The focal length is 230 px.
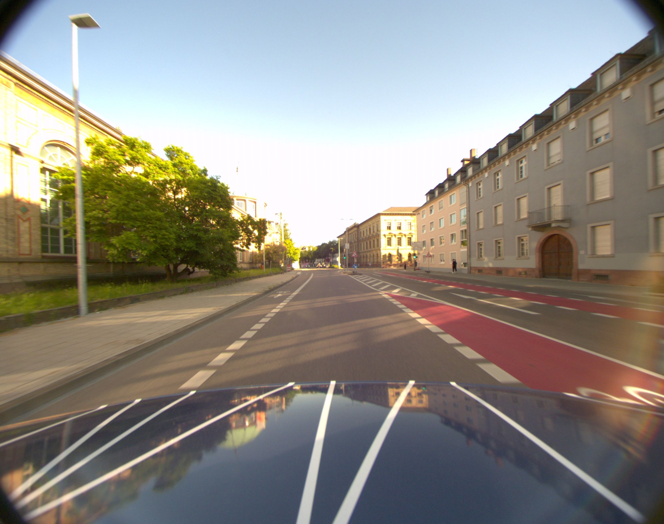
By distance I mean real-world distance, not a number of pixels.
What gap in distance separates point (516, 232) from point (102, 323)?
27219 mm

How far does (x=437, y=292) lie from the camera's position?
11.7 meters

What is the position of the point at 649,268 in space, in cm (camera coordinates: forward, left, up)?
(1204, -1633, -21)

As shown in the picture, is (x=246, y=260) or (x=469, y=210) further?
(x=246, y=260)

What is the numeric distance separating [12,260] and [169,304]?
23.1 ft

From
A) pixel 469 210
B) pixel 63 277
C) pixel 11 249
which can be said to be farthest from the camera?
pixel 469 210

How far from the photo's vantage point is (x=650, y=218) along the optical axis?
1198 centimetres

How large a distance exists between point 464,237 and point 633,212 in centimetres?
1734

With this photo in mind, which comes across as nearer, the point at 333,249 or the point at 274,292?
the point at 274,292

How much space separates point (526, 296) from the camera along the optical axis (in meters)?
10.5

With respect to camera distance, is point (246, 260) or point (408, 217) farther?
point (408, 217)

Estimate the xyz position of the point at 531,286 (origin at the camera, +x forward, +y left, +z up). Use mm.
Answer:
(15193, -12937, -1403)

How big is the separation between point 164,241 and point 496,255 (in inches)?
1071

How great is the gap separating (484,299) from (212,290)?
14186 millimetres

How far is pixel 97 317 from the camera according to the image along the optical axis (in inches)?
278

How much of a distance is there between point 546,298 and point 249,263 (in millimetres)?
37695

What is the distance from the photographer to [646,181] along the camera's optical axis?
12121mm

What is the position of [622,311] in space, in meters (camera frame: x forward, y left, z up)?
(7.23, -8.96, -1.45)

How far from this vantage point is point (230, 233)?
12.9m

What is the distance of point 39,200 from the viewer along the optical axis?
35.1ft

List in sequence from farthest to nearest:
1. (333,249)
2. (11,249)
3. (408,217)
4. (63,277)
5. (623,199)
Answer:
(333,249), (408,217), (623,199), (63,277), (11,249)

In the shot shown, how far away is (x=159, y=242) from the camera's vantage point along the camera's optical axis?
978cm

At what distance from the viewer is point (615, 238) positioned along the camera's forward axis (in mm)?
13480
